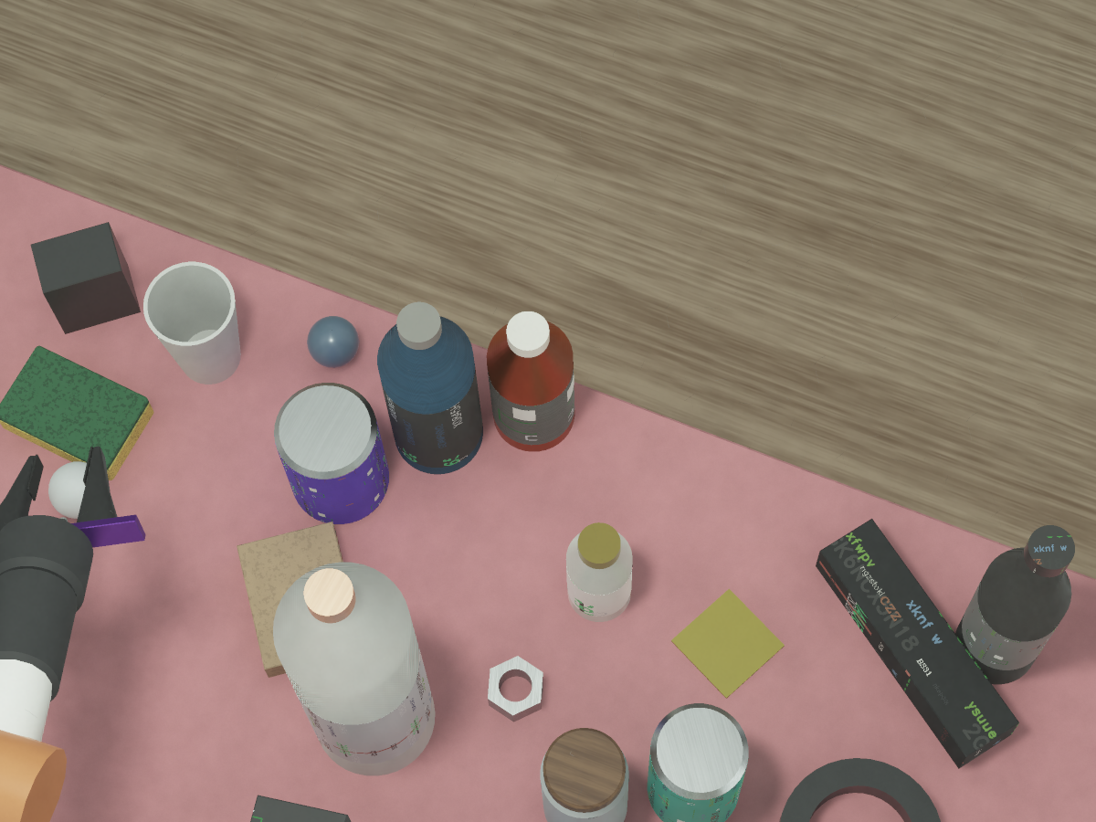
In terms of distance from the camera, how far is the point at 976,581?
5.691 feet

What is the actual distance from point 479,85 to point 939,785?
1.396 meters

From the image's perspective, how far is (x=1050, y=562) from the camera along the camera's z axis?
1.498 m

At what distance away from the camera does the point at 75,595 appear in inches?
55.15

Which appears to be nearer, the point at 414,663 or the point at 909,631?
the point at 414,663

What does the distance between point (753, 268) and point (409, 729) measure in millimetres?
1248

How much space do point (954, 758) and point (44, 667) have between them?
0.676 m

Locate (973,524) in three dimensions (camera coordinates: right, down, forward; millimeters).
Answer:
(478, 128, 2635)

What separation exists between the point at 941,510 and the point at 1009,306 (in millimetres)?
267

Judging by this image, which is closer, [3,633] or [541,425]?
[3,633]

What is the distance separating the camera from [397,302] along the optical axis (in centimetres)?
275.0

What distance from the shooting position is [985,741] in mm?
1652

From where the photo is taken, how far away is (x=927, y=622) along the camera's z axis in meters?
1.684

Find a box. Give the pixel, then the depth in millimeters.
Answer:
(85, 278), 1753 millimeters

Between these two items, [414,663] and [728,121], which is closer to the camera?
[414,663]

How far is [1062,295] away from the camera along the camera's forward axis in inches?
107.67

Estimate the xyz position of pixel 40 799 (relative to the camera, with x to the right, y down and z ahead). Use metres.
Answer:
(-0.281, 0.215, 1.296)

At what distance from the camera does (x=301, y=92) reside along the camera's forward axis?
112.37 inches
